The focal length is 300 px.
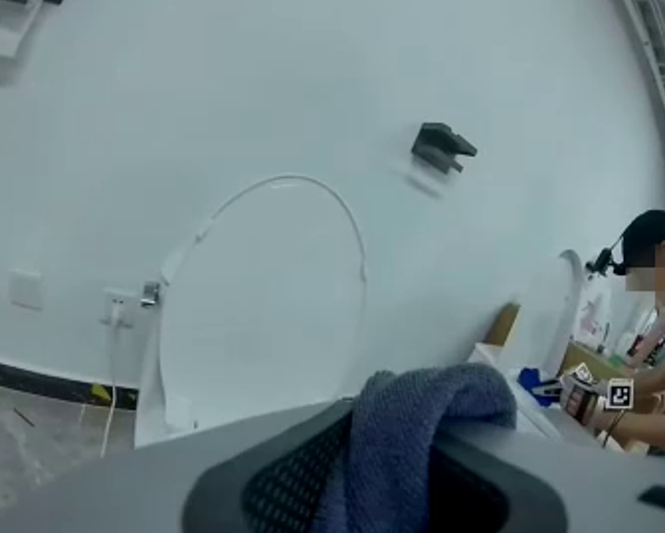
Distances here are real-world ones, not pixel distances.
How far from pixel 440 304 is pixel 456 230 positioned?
1.006 ft

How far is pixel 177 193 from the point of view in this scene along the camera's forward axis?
0.641 meters

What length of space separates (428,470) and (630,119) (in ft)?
8.378

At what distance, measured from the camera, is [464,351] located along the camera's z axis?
1353 mm

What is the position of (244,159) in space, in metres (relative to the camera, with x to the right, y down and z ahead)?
(-0.209, -0.249, 0.672)

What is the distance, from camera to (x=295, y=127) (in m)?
0.685

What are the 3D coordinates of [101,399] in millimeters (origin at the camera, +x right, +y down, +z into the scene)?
(-665, 376, 717)

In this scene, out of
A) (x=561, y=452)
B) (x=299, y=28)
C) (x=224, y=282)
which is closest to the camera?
(x=561, y=452)

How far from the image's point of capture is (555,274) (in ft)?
3.121

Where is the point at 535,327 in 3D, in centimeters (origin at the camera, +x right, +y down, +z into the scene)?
(73.6, 23.0, 93.5)

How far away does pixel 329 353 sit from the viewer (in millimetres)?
557

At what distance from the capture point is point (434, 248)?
3.316ft

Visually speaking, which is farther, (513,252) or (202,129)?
(513,252)

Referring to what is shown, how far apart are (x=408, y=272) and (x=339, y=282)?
1.738 feet

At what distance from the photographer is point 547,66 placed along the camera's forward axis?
89.0 cm

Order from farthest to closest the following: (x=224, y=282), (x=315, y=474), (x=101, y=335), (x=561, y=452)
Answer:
(x=101, y=335), (x=224, y=282), (x=315, y=474), (x=561, y=452)

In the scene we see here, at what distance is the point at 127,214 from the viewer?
0.615 metres

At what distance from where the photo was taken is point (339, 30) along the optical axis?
0.620 meters

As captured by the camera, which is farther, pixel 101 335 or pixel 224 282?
pixel 101 335

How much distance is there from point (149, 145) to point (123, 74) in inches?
6.45

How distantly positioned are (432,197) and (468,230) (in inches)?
9.46

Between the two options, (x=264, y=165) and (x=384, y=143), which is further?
(x=384, y=143)

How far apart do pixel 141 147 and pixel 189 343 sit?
1.453ft
